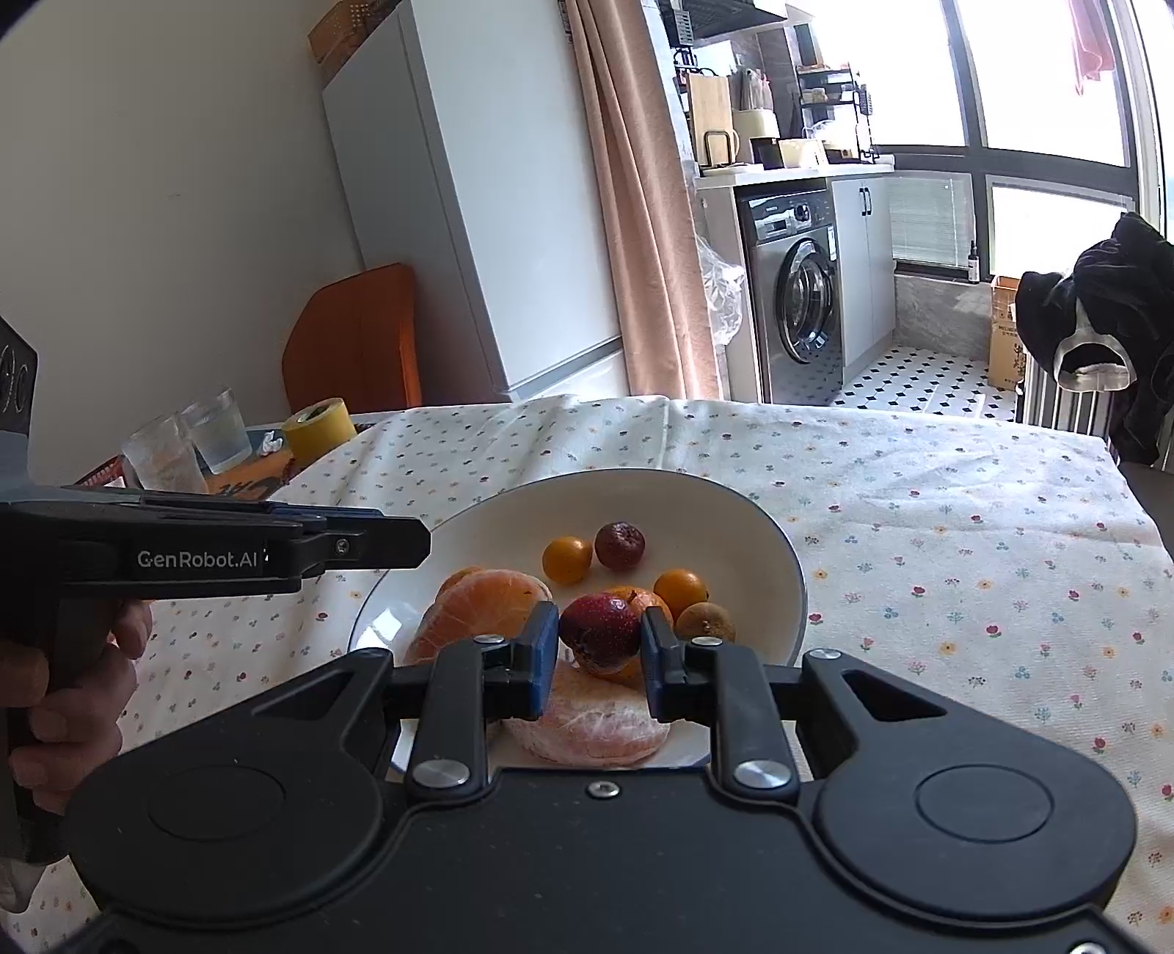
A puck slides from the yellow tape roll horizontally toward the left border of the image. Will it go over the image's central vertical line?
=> no
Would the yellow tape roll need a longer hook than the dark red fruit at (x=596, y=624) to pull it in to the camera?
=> yes
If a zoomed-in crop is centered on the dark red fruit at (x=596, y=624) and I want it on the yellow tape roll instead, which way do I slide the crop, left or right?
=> left
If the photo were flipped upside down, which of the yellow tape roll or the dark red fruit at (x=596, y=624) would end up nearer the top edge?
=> the dark red fruit
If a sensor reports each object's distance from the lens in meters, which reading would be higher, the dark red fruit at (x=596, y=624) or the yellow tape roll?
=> the yellow tape roll
